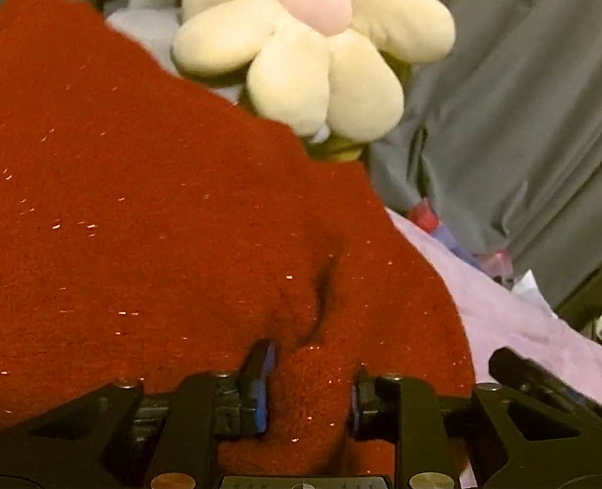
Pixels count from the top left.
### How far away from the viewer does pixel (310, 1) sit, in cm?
65.9 centimetres

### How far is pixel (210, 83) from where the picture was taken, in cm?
63.4 centimetres

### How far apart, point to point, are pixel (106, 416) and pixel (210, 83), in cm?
63.3 centimetres

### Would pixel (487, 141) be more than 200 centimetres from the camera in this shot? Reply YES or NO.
NO

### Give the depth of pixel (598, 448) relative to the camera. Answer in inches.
2.3 inches

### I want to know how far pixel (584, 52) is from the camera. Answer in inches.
33.6 inches

